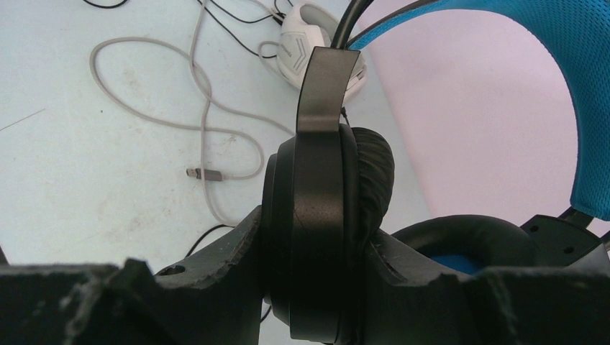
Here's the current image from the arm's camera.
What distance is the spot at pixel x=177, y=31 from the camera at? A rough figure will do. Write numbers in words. four hundred twenty-nine millimetres
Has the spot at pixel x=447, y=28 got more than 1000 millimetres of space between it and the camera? no
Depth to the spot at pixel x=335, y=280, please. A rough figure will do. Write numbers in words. ninety-eight millimetres
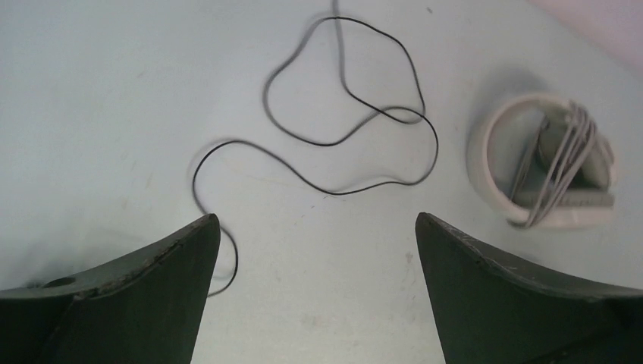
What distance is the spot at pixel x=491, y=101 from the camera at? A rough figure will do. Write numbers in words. four hundred seventy-three millimetres
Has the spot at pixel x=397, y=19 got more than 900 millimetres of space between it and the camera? no
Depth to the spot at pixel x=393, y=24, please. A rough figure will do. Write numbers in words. four hundred twenty-two millimetres
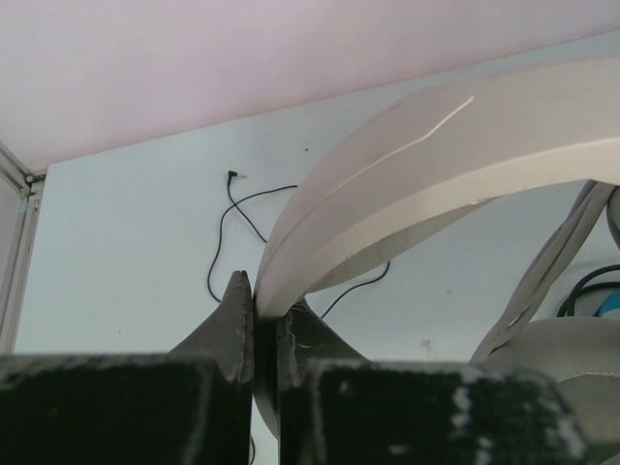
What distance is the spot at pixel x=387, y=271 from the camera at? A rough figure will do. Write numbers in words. five hundred twenty-one millimetres
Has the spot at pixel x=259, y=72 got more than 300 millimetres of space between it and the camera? yes
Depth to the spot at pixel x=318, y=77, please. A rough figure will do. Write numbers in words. six hundred seventy-four millimetres
